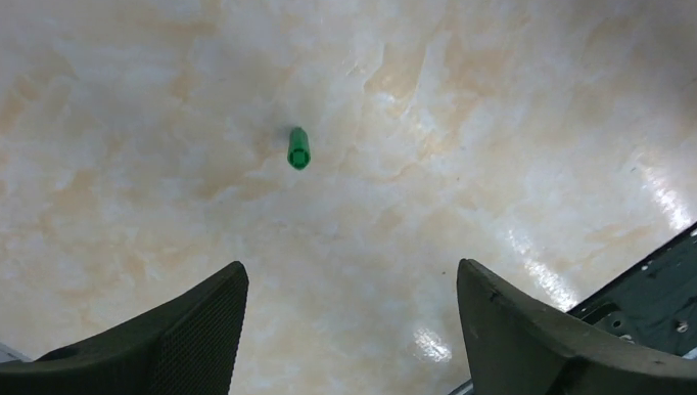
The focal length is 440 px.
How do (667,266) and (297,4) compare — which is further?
(667,266)

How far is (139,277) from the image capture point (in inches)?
11.76

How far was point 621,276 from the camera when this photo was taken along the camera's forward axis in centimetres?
35.0

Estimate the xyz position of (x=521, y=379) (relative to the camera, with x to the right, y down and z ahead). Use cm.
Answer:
(3.6, 3.8, 8.9)

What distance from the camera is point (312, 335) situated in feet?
1.100

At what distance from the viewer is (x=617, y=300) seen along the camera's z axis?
352 millimetres

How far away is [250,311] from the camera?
32.0 cm

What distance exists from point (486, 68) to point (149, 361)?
24.9 centimetres

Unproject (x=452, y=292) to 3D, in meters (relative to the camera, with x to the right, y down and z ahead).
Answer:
(0.079, 0.072, 0.334)

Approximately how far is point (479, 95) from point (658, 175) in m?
0.153

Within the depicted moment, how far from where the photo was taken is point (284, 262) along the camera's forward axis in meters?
0.307

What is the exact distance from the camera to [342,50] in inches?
10.02

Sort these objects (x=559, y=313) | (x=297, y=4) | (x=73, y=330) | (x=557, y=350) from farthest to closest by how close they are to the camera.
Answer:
1. (x=73, y=330)
2. (x=297, y=4)
3. (x=559, y=313)
4. (x=557, y=350)

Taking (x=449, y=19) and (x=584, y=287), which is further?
(x=584, y=287)

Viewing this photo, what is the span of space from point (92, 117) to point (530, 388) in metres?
0.262

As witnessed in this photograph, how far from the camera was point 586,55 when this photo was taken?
0.271m

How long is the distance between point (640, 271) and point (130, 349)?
1.254 feet

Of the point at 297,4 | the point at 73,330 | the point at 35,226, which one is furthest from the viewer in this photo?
the point at 73,330

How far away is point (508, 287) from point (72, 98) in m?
0.252

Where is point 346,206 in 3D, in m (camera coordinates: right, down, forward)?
(-0.001, 0.006, 0.295)

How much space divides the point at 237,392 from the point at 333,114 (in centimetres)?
23.7

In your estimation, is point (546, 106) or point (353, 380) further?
point (353, 380)

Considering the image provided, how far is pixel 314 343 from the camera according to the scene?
339 mm
